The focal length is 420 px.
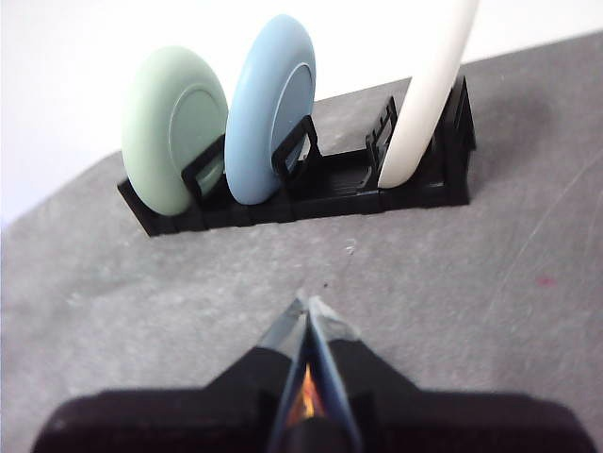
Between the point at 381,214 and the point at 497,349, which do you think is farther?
the point at 381,214

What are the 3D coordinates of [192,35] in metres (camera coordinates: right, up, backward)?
(-0.223, 0.363, -0.817)

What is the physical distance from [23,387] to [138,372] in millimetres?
131

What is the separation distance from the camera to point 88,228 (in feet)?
2.226

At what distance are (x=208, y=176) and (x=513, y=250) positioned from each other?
1.167 ft

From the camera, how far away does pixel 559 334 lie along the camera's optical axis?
245 mm

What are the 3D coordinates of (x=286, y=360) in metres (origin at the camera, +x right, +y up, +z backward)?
(-0.005, -0.029, -0.090)

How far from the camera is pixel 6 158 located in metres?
1.086

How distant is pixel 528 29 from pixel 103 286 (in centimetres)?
68.9

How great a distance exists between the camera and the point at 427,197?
388 millimetres

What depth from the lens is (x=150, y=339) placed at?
14.92 inches

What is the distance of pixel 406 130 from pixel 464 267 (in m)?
0.112

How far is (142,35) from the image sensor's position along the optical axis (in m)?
0.848

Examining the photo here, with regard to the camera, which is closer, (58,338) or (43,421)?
(43,421)

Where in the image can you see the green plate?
[170, 131]

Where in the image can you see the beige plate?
(429, 103)

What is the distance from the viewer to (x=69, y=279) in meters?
0.544

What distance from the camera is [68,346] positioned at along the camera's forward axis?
0.415 metres

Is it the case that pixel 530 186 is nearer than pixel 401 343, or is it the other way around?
pixel 401 343
